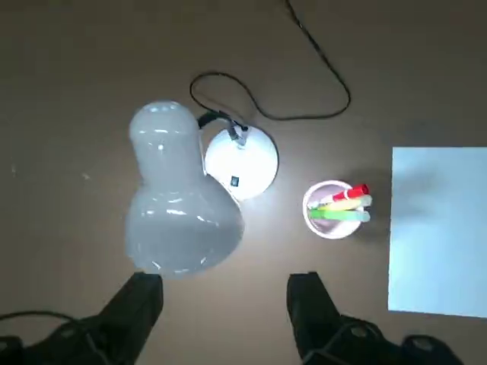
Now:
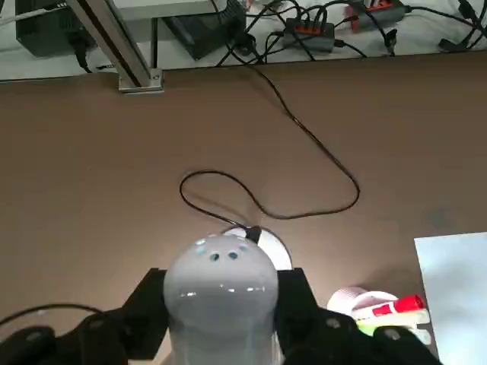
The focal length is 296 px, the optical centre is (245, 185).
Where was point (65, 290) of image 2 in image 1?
[103, 165]
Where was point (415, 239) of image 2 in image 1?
[393, 148]
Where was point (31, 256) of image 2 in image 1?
[77, 138]
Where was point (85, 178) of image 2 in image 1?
[114, 75]
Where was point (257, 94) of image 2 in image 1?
out of view
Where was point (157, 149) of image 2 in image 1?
[172, 51]
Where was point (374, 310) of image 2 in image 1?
[333, 196]
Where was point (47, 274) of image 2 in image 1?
[90, 152]
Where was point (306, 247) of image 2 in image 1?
[293, 146]
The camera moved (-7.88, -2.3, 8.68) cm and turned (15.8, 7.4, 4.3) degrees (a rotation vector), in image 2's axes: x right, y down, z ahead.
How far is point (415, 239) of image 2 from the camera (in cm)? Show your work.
Same point in image 1: (393, 148)
Lens distortion: small
With the camera's turn undone = (393, 148) rotated by (-15.8, -7.4, -4.3) degrees = (348, 221)
Parallax in x = 348 - 415 = -67 px
Pixels from centre = 348 - 245 = 103 px
Depth = (focal length · move right - pixels from centre · move ahead) / parallax = (296 · (-7.88) - 103 · 8.68) / (-67) = (-2332.48 - 894.04) / (-67) = -3226.52 / (-67) = 48.2 cm
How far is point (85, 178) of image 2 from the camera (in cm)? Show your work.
Same point in image 1: (114, 75)
Lens distortion: small
With the camera's turn undone = (114, 75) rotated by (-15.8, -7.4, -4.3) degrees = (69, 168)
Parallax in x = 69 - 85 = -16 px
Pixels from centre = 69 - 245 = -176 px
Depth = (focal length · move right - pixels from centre · move ahead) / parallax = (296 · (-7.88) - (-176) · 8.68) / (-16) = (-2332.48 - (-1527.68)) / (-16) = -804.8 / (-16) = 50.3 cm
